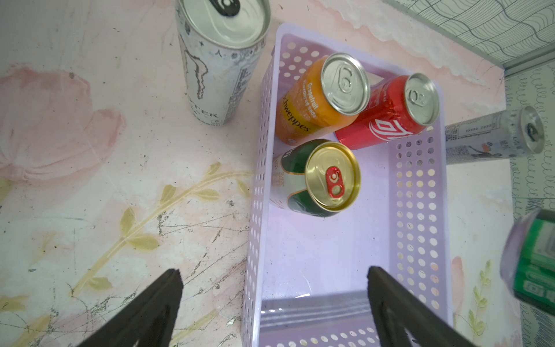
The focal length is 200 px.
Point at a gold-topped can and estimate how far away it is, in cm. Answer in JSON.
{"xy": [316, 171], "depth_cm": 15.8}
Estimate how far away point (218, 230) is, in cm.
23.6
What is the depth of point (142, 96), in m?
0.22
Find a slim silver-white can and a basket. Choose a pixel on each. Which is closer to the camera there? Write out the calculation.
Slim silver-white can: pixel (500, 127), depth ≈ 23.2 cm
Basket: pixel (311, 257), depth ≈ 27.1 cm
Depths: 23.2 < 27.1
Closer to the camera: slim silver-white can
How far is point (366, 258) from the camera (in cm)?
30.3
